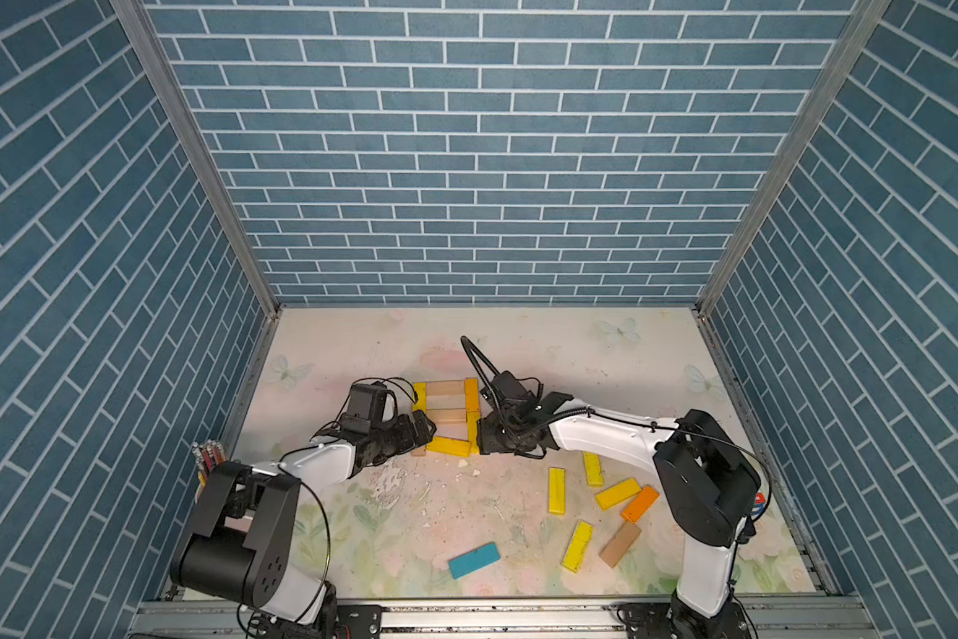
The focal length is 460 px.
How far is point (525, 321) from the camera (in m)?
1.211
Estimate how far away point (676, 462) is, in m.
0.494
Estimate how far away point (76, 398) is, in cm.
65.0
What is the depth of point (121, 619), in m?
0.732
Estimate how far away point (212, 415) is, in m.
0.999
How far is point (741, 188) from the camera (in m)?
1.013
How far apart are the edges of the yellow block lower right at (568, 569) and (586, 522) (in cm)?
9.0
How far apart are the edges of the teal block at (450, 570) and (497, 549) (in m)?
0.092
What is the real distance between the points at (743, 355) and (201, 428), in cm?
125.4
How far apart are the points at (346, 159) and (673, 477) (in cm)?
85.2
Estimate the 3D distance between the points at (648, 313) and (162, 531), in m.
1.203
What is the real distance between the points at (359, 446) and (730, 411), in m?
0.840
